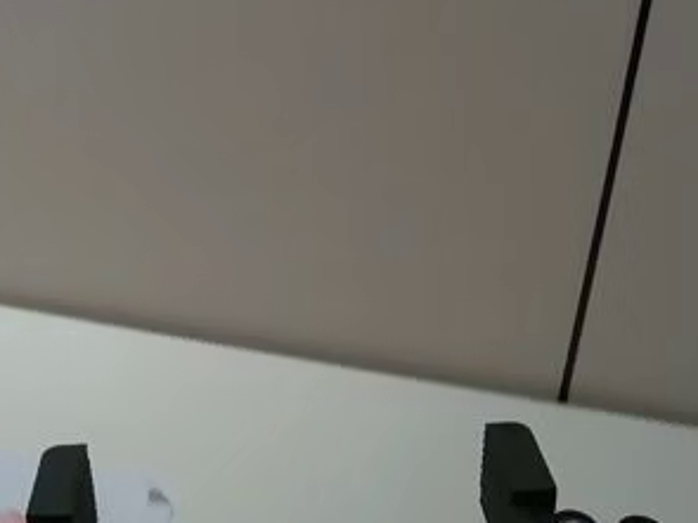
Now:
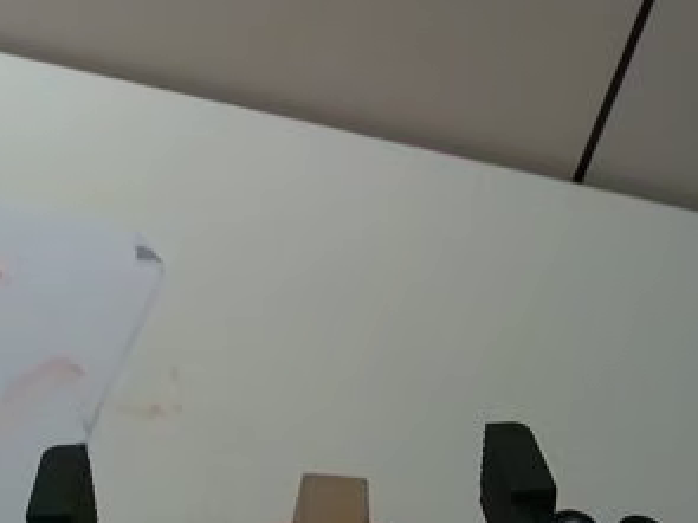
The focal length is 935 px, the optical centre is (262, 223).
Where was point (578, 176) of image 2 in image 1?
[562, 395]
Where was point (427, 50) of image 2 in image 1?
[407, 291]
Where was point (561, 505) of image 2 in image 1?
out of view
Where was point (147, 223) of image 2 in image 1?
[161, 467]
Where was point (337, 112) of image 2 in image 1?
[334, 349]
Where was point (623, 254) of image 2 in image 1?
[607, 470]
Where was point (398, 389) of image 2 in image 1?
out of view
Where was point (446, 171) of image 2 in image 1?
[436, 399]
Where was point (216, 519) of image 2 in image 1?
out of view
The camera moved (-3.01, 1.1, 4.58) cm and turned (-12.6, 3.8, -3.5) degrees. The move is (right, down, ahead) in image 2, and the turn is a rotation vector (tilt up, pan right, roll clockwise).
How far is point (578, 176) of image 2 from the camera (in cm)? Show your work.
Same point in image 1: (562, 395)
Lens distortion: small
Corrected for the turn = (562, 395) rotated by (12.6, -3.8, 3.5) degrees = (486, 202)
Shift in x = 486 - 578 = -92 px
Pixels from centre = 486 - 262 = 224 px
Depth = (focal length * move right - pixels from centre * move ahead) / shift = (935 * (-3.01) - 224 * 4.58) / (-92) = (-2814.35 - 1025.92) / (-92) = -3840.27 / (-92) = 41.7 cm
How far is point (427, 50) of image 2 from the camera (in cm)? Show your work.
Same point in image 1: (407, 291)
Lens distortion: small
Corrected for the turn = (407, 291) rotated by (12.6, -3.8, 3.5) degrees = (347, 91)
Shift in x = 347 - 427 = -80 px
Pixels from centre = 347 - 262 = 85 px
Depth = (focal length * move right - pixels from centre * move ahead) / shift = (935 * (-3.01) - 85 * 4.58) / (-80) = (-2814.35 - 389.3) / (-80) = -3203.65 / (-80) = 40.0 cm
